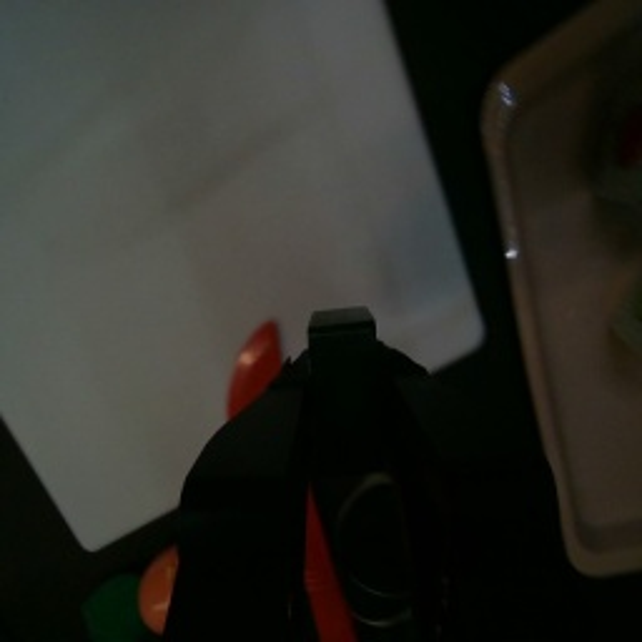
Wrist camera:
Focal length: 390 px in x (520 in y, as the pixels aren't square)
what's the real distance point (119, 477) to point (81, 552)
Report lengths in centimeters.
About 5.9cm.

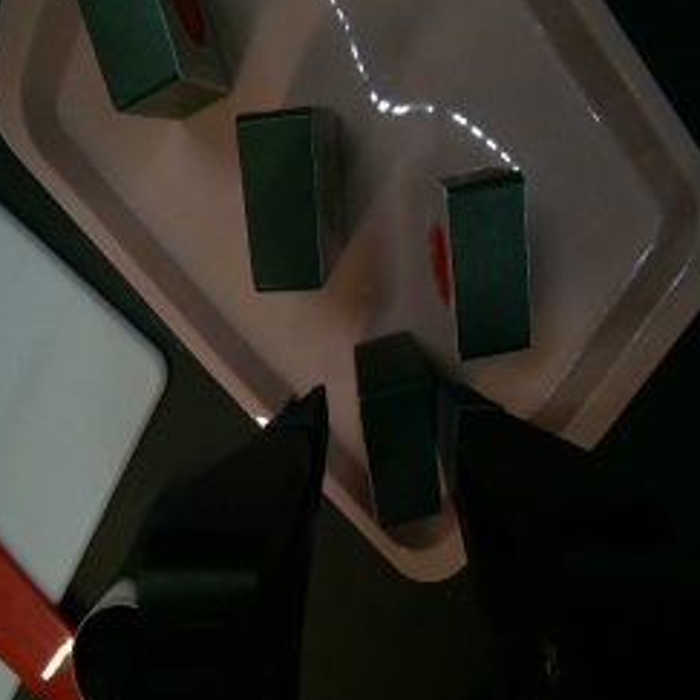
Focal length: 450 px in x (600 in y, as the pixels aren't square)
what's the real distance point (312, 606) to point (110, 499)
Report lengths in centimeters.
About 9.4cm.

